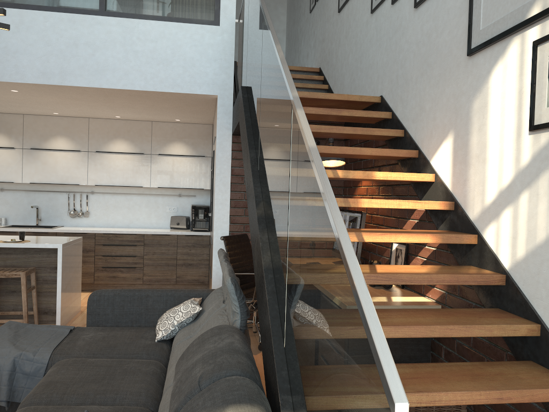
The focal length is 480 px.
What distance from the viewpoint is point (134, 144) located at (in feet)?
22.2

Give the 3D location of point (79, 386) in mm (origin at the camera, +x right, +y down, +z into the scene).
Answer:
(-973, 898, 2368)

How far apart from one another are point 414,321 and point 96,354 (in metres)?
1.92

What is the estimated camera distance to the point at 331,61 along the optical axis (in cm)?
572

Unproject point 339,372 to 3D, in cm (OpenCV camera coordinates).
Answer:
(15, 38, 109)

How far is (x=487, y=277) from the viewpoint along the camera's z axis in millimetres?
2301

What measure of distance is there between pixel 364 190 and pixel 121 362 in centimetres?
262

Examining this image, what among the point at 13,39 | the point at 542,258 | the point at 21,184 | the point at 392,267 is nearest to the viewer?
the point at 542,258

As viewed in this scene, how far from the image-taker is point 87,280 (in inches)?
254

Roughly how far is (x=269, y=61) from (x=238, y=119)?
157cm

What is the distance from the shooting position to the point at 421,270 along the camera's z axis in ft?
7.78

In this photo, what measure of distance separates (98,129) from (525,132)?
19.0 ft

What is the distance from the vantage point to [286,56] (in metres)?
8.93

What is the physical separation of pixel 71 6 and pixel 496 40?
4.01 meters

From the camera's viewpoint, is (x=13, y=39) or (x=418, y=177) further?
(x=13, y=39)

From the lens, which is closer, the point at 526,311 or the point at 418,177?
the point at 526,311

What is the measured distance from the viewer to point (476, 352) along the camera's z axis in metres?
2.57

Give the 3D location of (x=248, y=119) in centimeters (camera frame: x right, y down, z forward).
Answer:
(-18, -61, 336)

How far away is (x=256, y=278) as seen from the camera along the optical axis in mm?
2387

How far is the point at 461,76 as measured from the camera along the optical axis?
9.15 feet

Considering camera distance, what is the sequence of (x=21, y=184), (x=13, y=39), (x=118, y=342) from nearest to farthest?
(x=118, y=342)
(x=13, y=39)
(x=21, y=184)

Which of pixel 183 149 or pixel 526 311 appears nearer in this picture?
pixel 526 311

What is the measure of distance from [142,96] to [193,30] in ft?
2.87
